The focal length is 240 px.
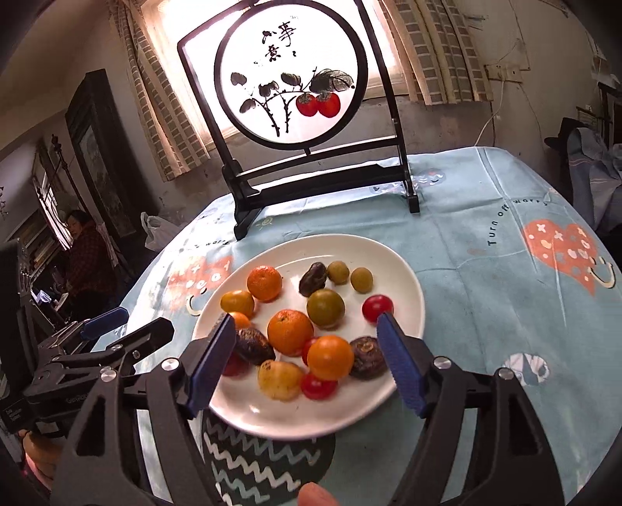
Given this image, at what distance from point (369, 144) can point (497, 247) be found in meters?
0.271

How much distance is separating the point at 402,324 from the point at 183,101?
130.4cm

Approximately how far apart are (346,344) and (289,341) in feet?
0.216

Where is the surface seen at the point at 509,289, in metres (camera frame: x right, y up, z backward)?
(0.208, -0.037, -0.181)

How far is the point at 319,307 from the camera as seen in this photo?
228mm

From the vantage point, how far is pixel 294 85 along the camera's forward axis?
0.337m

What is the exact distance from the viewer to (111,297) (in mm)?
1385

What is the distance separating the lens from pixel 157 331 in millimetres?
131

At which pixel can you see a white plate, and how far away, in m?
[412,280], 0.219 m

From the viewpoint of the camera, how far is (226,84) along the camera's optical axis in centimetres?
37.1

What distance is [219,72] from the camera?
353 millimetres

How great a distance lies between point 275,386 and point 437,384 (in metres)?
0.148

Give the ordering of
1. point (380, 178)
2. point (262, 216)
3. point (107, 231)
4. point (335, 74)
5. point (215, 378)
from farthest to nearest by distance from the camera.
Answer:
point (107, 231) > point (262, 216) > point (380, 178) > point (335, 74) > point (215, 378)

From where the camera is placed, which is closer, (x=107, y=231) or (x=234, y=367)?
(x=234, y=367)

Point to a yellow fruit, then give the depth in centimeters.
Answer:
(280,380), 17.8 centimeters

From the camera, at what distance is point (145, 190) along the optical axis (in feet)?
4.446

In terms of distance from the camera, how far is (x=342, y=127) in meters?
0.357

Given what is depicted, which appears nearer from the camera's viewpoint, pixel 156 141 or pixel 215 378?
pixel 215 378

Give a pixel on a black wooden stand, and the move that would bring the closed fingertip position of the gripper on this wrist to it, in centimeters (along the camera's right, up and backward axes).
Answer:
(323, 175), offset (2.8, 18.8, -31.8)

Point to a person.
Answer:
(84, 253)

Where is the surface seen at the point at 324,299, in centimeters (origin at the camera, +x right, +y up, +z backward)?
(1.6, -4.4, -23.0)
